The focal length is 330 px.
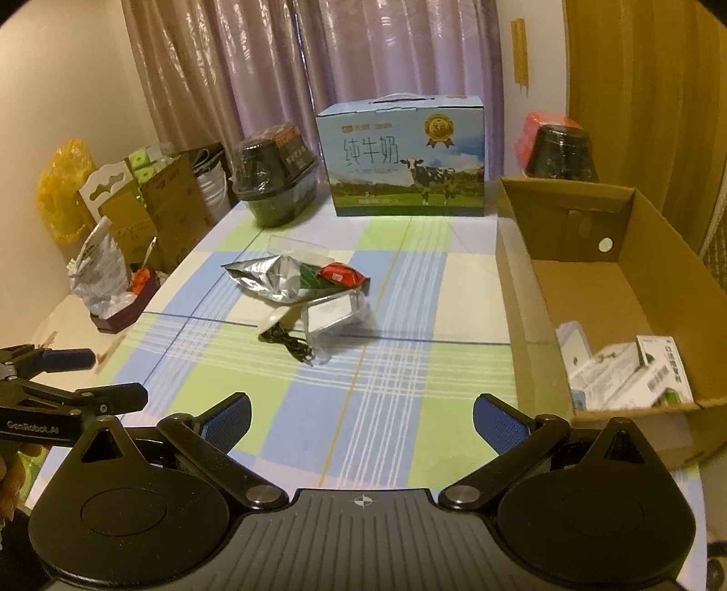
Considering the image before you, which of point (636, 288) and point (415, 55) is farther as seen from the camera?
point (415, 55)

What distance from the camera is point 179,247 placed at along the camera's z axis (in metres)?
1.21

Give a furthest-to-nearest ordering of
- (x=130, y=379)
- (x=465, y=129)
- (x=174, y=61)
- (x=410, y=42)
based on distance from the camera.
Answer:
(x=174, y=61) > (x=410, y=42) > (x=465, y=129) > (x=130, y=379)

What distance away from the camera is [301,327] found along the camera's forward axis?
1.421 feet

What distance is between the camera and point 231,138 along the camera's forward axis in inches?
56.47

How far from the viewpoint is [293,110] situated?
1.32 m

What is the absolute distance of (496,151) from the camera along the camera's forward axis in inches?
50.37

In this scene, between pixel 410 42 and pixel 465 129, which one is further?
pixel 410 42

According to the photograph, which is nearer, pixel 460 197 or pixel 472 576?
pixel 472 576

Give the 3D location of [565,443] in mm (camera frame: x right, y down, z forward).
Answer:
(54, 34, 73)

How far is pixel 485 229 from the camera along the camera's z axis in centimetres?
52.8

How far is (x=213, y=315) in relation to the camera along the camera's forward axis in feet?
1.56

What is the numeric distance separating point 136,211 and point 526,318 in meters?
1.28

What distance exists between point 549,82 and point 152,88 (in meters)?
1.91

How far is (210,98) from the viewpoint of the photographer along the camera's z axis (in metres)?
1.31

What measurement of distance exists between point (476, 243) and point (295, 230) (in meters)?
0.33

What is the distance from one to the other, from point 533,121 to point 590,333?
35.7 cm

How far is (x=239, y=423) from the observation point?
0.358ft

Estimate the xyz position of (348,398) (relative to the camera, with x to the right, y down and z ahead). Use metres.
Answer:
(-0.013, 0.085, 0.344)

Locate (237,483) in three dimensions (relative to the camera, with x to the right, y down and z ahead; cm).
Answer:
(-2.5, 3.4, 6.0)

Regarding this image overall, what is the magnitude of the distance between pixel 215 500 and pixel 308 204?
68.8 centimetres

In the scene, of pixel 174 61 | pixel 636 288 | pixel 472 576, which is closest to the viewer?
pixel 472 576

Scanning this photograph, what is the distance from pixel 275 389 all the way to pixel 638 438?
350 millimetres
